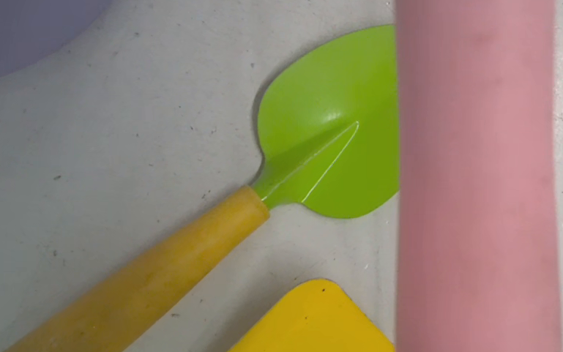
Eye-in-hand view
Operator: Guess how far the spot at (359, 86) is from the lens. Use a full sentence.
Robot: The distance from the camera to the spot at (359, 86) is 23.1 cm.
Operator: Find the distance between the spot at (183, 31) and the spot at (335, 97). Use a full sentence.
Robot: Between the spot at (183, 31) and the spot at (335, 97), the distance is 7.0 cm.
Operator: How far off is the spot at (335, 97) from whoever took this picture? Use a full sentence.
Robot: Relative to the camera, the spot at (335, 97) sits at a depth of 23.1 cm.
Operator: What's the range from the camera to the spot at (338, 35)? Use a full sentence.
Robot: From the viewpoint of this photo, the spot at (338, 35) is 23.5 cm away.
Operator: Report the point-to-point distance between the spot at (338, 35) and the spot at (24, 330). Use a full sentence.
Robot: In the real scene, the spot at (338, 35) and the spot at (24, 330) are separated by 16.5 cm, point to point.
